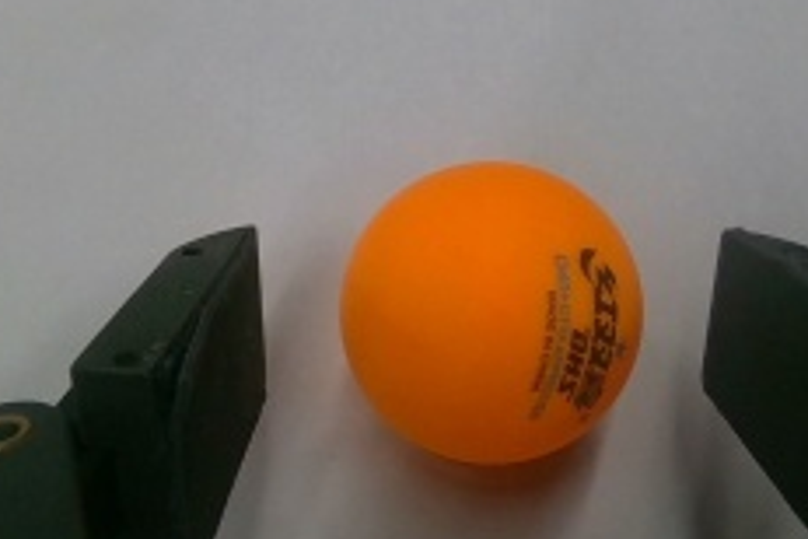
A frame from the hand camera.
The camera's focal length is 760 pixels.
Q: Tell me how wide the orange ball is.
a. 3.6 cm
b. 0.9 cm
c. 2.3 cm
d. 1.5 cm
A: a.
